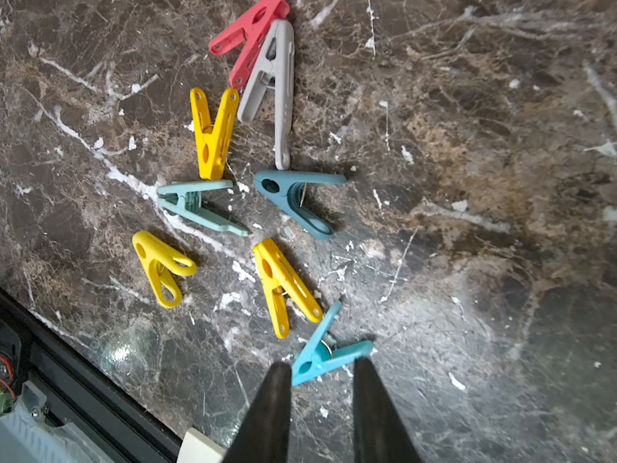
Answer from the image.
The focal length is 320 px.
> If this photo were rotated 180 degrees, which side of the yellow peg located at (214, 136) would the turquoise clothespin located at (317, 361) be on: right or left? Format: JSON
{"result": "left"}
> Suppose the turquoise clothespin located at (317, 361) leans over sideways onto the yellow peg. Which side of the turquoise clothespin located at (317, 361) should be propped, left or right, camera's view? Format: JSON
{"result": "left"}
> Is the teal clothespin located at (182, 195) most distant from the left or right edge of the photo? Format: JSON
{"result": "right"}
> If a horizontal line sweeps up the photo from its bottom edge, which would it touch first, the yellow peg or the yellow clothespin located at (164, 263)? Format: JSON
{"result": "the yellow clothespin"}
